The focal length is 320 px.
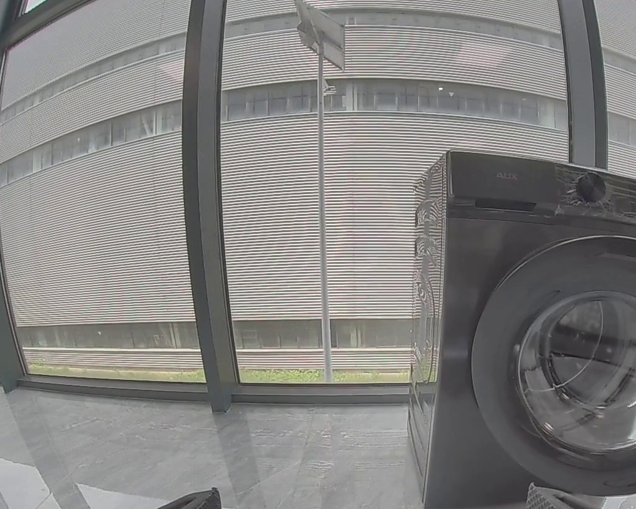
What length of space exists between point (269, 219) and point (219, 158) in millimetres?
318

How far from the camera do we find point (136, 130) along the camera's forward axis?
1.320m

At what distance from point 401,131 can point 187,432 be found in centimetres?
137.9

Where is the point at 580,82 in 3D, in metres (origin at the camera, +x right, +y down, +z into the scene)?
(0.981, -0.747, 0.994)

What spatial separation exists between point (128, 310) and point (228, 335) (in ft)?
1.723

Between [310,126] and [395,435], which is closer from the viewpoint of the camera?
[395,435]

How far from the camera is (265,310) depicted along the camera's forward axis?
1.313m

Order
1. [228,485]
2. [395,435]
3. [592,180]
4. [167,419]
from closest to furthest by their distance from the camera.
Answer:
[592,180] → [228,485] → [395,435] → [167,419]

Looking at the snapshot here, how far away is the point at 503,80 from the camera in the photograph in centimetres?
112.1

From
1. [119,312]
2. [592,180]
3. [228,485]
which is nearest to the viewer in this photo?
[592,180]

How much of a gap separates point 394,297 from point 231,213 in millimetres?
722

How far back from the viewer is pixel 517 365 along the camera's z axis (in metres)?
0.520

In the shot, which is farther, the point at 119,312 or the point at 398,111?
the point at 119,312

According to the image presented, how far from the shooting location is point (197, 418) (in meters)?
1.170

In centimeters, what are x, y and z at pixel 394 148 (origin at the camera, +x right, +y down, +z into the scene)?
(27.5, -40.6, 120.1)

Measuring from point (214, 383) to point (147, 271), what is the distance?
57.4cm

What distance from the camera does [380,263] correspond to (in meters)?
1.236

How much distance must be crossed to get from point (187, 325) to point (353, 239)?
2.615 feet

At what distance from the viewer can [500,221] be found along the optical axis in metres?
0.540

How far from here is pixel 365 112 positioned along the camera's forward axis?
1208mm

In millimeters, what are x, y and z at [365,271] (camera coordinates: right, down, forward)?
(180, 63, 1246)

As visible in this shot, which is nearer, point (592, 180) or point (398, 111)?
point (592, 180)

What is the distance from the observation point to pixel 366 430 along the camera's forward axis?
1.020 metres
